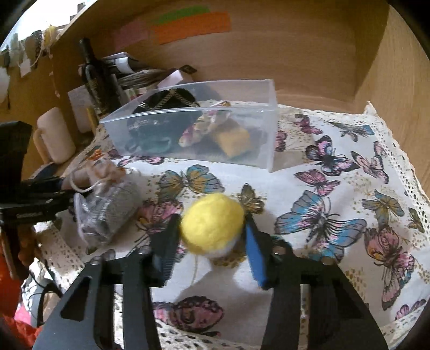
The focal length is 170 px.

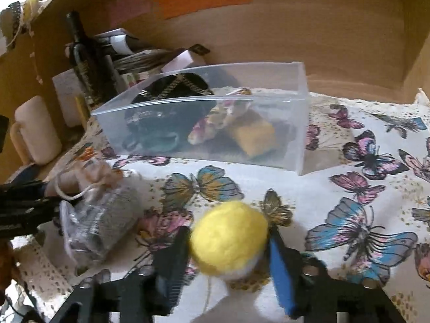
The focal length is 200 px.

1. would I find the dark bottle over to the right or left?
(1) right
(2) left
2
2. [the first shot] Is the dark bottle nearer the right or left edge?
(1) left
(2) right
1
